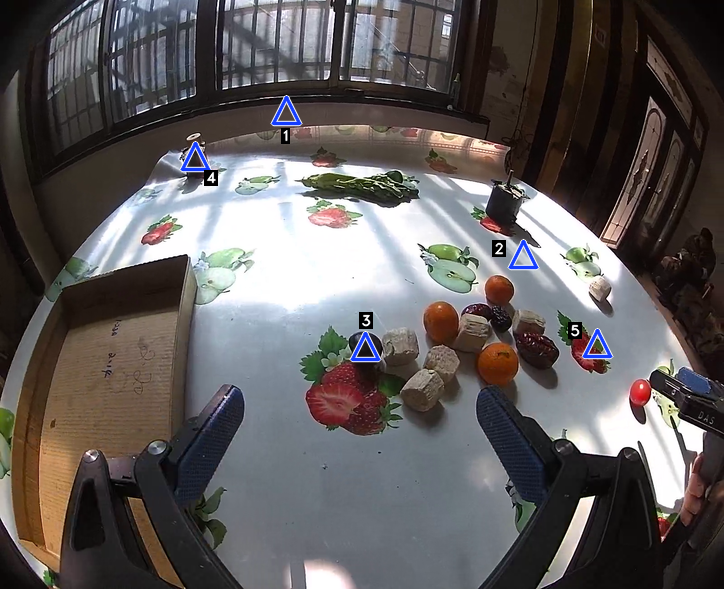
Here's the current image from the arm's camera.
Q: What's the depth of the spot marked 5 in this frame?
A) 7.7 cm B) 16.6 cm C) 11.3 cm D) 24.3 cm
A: D)
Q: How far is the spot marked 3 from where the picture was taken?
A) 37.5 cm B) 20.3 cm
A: B)
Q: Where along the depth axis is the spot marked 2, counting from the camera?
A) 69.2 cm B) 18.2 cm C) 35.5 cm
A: C)
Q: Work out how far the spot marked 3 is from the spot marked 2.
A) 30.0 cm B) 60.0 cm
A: A)
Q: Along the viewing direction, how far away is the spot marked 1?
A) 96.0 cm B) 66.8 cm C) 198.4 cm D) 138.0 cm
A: A)
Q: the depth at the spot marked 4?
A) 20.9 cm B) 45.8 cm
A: B)
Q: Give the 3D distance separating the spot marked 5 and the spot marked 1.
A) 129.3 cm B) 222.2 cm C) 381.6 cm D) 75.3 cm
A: A)
